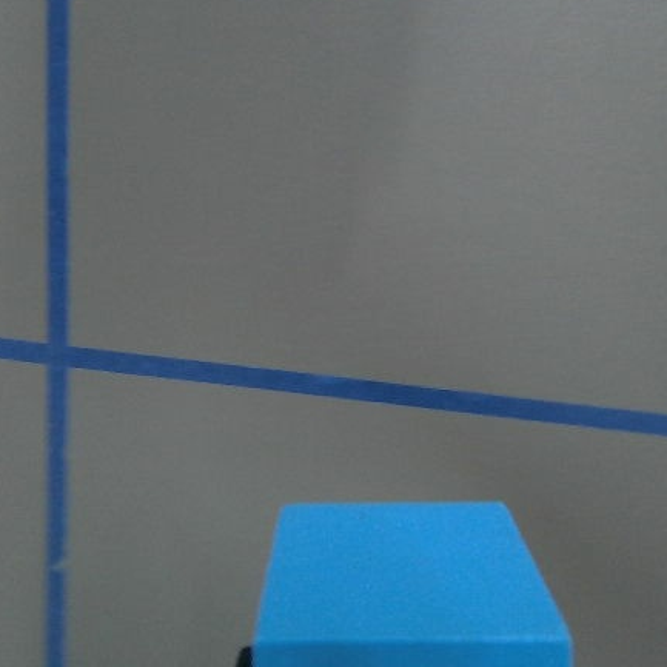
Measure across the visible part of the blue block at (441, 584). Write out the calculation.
True size: about 5.1 cm
Edges: (265, 584), (544, 584)
Size in pixels = 544 - 265 = 279 px
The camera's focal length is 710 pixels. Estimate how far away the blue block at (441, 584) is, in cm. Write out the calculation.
Distance = focal length * true size / size in pixels = 710 * 5.1 / 279 = 13.0 cm
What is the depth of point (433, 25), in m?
0.305
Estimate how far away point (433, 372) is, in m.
0.322
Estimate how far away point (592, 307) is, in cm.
31.3
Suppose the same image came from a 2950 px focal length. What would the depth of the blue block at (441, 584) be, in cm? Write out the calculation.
Distance = focal length * true size / size in pixels = 2950 * 5.1 / 279 = 53.9 cm
